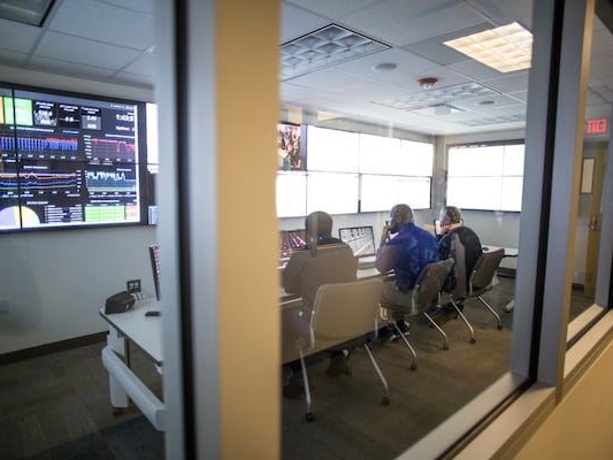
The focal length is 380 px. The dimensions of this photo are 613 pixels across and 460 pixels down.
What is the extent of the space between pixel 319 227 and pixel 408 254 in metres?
1.05

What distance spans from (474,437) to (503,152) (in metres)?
3.34

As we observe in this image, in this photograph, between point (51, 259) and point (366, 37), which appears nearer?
point (366, 37)

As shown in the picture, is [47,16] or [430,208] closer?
[47,16]

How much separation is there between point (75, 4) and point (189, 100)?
2.19 metres

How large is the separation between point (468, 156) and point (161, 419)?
477cm

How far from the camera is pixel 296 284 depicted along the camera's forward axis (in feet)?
6.31

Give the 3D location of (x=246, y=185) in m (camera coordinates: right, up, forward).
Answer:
(-0.07, 0.05, 0.45)

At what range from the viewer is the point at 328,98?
12.1ft

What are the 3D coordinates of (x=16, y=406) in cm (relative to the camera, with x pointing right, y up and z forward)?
(-191, -116, 250)

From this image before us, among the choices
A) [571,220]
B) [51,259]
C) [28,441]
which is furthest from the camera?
[51,259]

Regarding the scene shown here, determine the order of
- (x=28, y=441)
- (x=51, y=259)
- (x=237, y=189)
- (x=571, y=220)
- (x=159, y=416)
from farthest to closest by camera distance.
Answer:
(x=51, y=259) > (x=28, y=441) > (x=571, y=220) > (x=159, y=416) > (x=237, y=189)

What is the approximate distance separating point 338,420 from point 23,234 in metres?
2.84

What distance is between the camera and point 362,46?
8.59 feet

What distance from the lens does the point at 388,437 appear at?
197 cm

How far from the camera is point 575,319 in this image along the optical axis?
182cm

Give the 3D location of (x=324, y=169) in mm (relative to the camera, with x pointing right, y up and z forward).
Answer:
(106, 348, 2208)

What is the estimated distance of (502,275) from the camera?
368 centimetres

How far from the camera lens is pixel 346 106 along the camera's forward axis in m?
3.95

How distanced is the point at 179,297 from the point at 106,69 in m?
3.35

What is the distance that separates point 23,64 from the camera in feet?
9.84

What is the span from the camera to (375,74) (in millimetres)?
3227

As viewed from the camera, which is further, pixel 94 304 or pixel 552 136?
pixel 94 304
